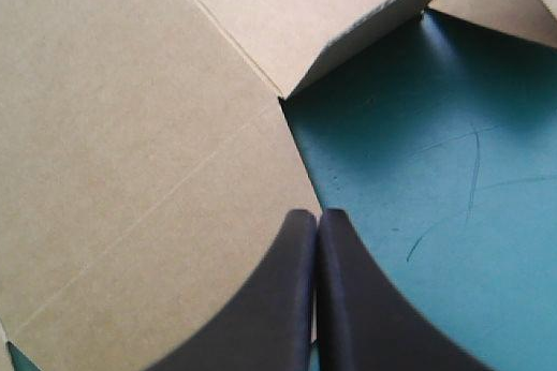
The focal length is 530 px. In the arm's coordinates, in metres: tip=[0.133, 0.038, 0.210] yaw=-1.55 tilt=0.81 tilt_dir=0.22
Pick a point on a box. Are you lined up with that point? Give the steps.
Box: at (129, 89)
Spot straight below the gripper: (369, 300)
Gap right in the image ≈ -0.131 m
Gap up in the image ≈ 0.111 m
Image right, in the arm's axes = (cos(yaw), sin(yaw)) = (cos(-1.55), sin(-1.55)) = (0.021, -1.000)
Image up, in the arm's axes = (-sin(yaw), cos(yaw)) = (1.000, 0.021)
Move = gap right × image right + gap up × image up = -0.131 × (0.021, -1.000) + 0.111 × (1.000, 0.021) = (0.108, 0.133) m
Goal = tip + move = (0.133, 0.038) + (0.108, 0.133) = (0.241, 0.171) m
Distance to move = √(0.108² + 0.133²) = 0.171 m
Lined up (within 0.02 m)? 0.171 ≥ 0.02, so no
